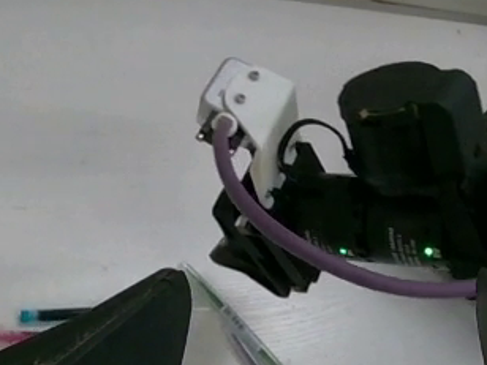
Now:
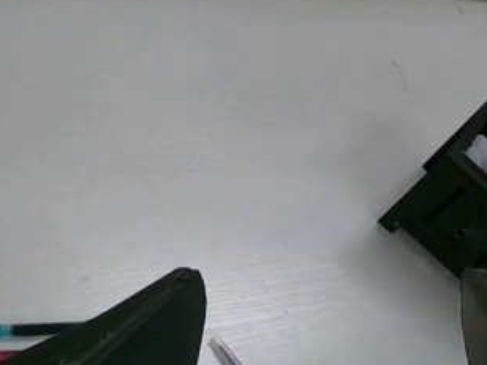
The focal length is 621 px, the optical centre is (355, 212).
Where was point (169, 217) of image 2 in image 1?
[184, 214]
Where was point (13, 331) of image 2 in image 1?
[38, 316]
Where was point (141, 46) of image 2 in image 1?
[159, 55]
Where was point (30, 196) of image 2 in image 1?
[54, 190]
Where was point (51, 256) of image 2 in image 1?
[73, 246]
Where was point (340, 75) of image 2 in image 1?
hidden
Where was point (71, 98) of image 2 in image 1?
[93, 101]
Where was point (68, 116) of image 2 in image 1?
[90, 117]
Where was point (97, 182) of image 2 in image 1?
[116, 179]
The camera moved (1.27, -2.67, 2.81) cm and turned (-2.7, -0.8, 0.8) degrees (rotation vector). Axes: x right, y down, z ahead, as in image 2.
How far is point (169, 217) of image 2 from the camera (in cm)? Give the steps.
In image 1: (184, 214)
Lens distortion: small
Corrected for the turn = (184, 214) rotated by (2.7, 0.8, -0.8) degrees = (193, 187)
Disparity in y = 187 − 217 = -30 px
Pixels from centre = 187 − 212 = -25 px
Depth = (focal length × move down − pixels from centre × move ahead) ÷ disparity = (621 × (-2.67) − (-25) × 2.81) ÷ (-30) = (-1658.07 − (-70.25)) ÷ (-30) = -1587.82 ÷ (-30) = 52.9 cm
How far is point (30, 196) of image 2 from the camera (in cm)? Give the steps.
In image 1: (54, 190)
Lens distortion: small
Corrected for the turn = (54, 190) rotated by (2.7, 0.8, -0.8) degrees = (63, 165)
Disparity in x = 63 − 30 = 33 px
Pixels from centre = 63 − 355 = -292 px
Depth = (focal length × move right − pixels from centre × move ahead) ÷ disparity = (621 × 1.27 − (-292) × 2.81) ÷ 33 = (788.67 − (-820.52)) ÷ 33 = 1609.19 ÷ 33 = 48.8 cm
